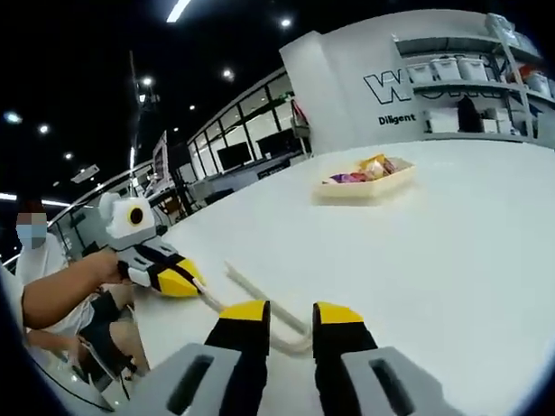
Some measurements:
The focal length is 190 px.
| point 174,233 depth value | 0.49 m. |
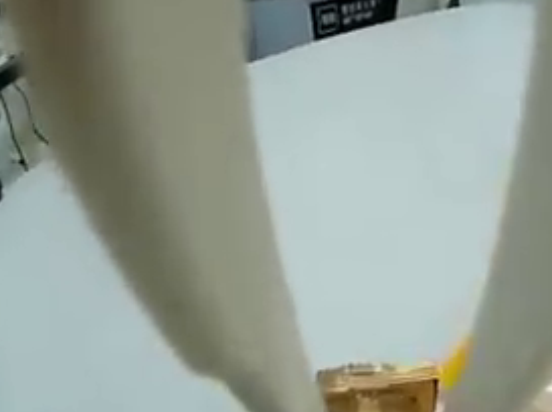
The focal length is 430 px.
| point 510,45 depth value | 0.48 m. |
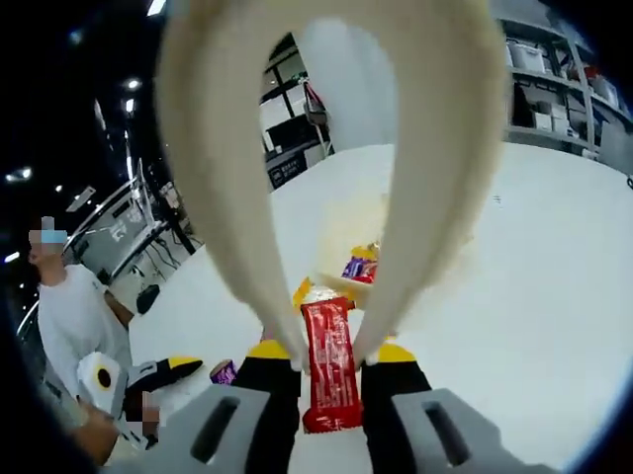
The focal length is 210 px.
| point 274,167 depth value | 2.01 m. |
